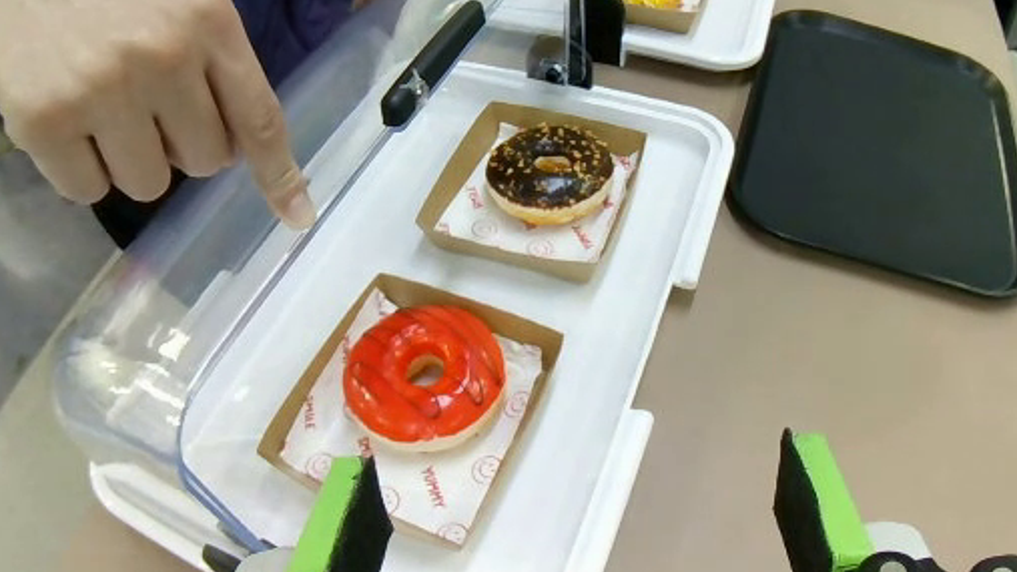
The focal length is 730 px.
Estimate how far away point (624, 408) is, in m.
0.408
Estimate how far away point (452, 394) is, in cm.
40.2
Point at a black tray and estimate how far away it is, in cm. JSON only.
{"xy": [877, 151], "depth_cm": 58.4}
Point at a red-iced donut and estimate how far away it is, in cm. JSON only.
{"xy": [406, 414], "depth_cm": 39.5}
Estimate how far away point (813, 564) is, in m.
0.104
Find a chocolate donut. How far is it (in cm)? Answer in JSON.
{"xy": [552, 171], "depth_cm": 53.5}
